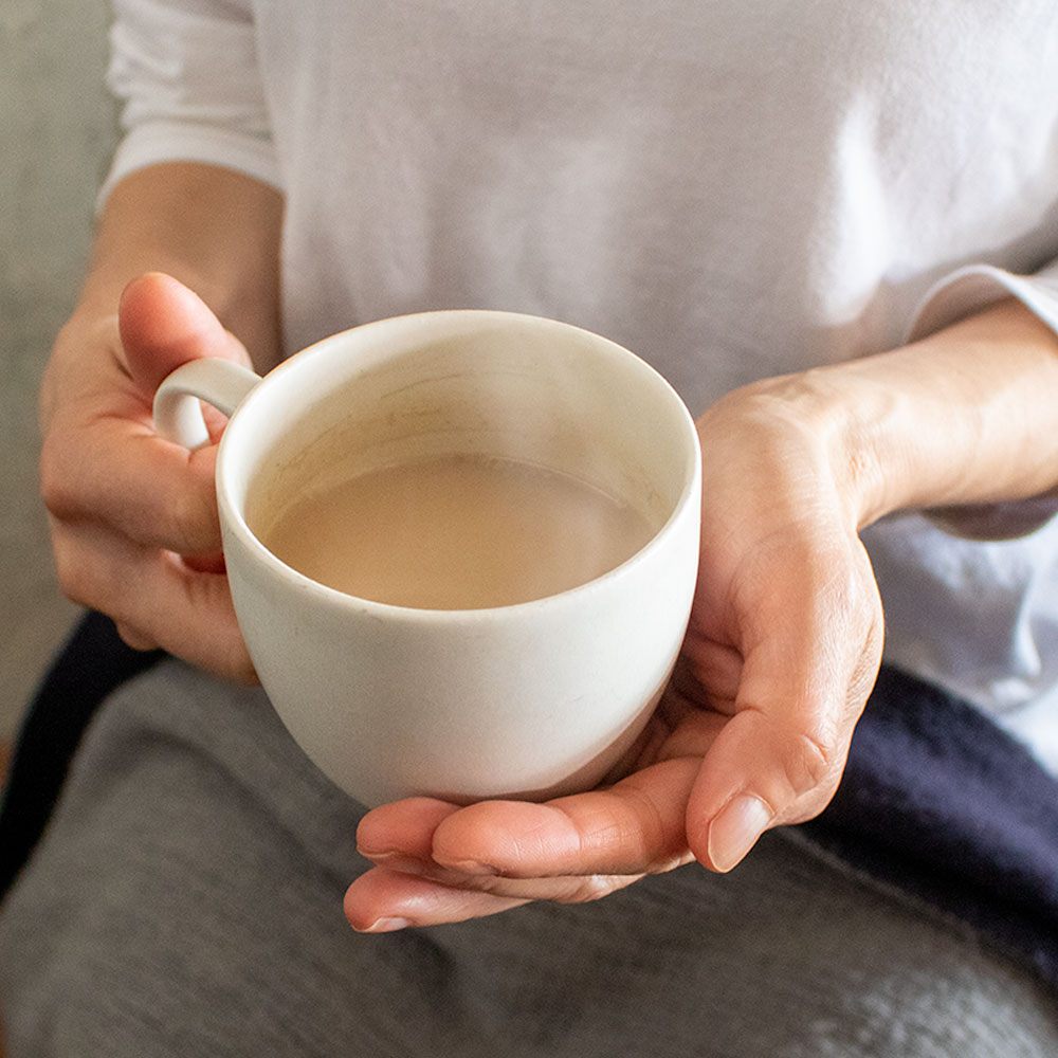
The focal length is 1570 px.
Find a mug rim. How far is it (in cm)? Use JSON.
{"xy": [440, 614], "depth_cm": 28.7}
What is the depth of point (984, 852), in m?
0.406
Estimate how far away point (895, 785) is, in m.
0.416
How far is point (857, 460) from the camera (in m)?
0.403
